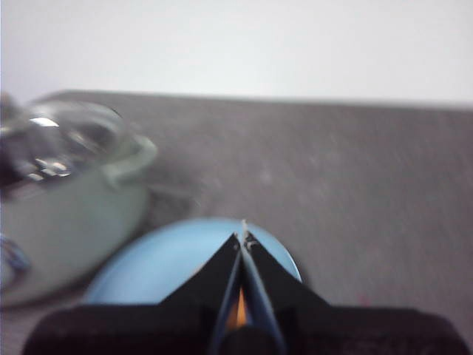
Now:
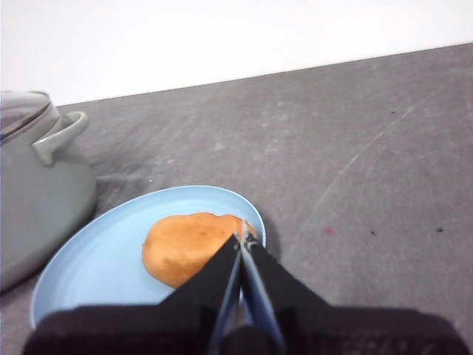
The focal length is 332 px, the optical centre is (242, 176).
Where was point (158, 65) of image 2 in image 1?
[218, 72]
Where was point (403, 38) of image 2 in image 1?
out of view
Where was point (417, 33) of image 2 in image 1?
out of view
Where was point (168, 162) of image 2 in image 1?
[215, 183]
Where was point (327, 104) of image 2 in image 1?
[381, 151]
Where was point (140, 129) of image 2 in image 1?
[192, 138]
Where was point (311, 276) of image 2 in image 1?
hidden
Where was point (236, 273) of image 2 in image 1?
on the gripper
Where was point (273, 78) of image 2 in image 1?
[330, 106]
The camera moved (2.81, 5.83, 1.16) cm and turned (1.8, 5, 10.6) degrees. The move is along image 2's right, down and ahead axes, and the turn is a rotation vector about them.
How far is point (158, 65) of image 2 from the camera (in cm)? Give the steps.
Match in image 1: (218, 72)
Lens distortion: small
Without the rotation = (218, 72) rotated by (-1.8, -5, -10.6) degrees = (171, 91)
Disparity in y = 91 - 65 = 26 px
Pixels from centre = 91 - 176 = -85 px
Depth = (focal length * move down - pixels from centre * move ahead) / disparity = (332 * 5.83 - (-85) * 1.16) / 26 = (1935.56 - (-98.6)) / 26 = 2034.16 / 26 = 78.2 cm
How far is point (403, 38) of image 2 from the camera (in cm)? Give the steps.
Match in image 1: out of view, so can't triangulate
Estimated depth ~ 65.8 cm
